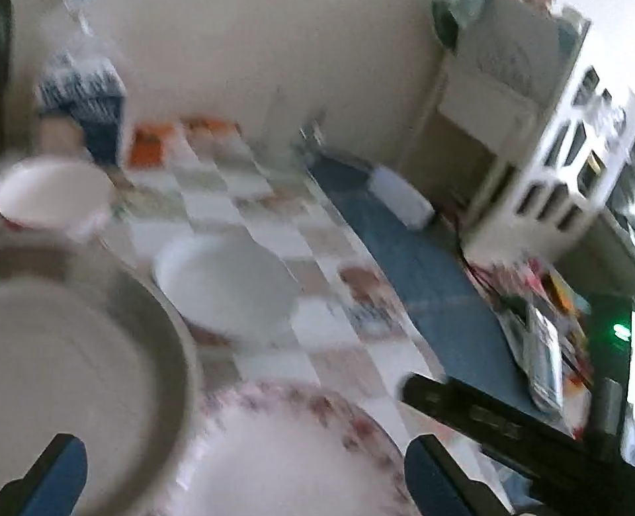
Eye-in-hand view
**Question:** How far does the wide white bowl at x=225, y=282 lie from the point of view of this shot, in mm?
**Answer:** around 341 mm

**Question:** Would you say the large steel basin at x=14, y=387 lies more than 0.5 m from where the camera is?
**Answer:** no

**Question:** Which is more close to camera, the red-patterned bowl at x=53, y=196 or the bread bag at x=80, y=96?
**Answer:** the red-patterned bowl

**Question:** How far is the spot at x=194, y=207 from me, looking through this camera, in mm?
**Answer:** around 459 mm

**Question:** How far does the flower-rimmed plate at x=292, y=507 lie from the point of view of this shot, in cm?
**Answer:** around 23.2 cm

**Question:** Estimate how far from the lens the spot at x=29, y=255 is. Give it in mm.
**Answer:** around 243 mm

